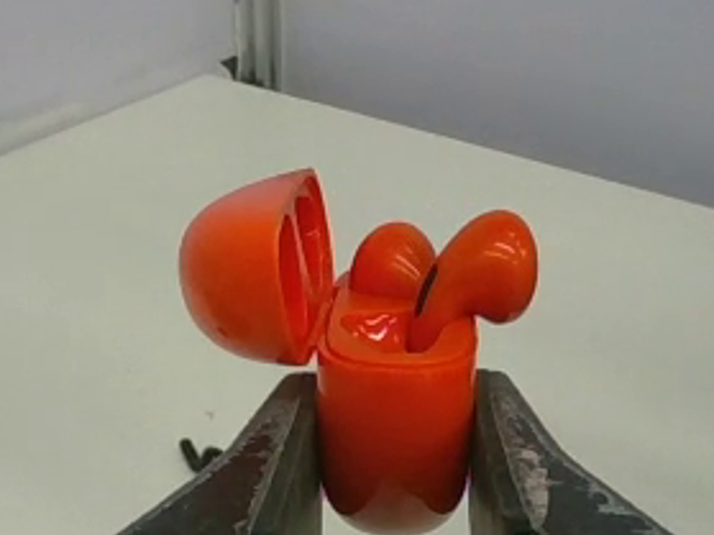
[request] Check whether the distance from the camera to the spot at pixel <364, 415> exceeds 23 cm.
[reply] No.
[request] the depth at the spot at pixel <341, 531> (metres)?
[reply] 0.435 m.
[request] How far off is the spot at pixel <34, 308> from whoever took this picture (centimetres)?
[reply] 58.8 cm.
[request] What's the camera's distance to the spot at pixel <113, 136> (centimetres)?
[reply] 80.8 cm.
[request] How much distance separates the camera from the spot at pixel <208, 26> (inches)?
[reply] 37.0 in.
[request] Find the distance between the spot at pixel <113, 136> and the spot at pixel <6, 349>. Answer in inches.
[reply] 11.7 in.
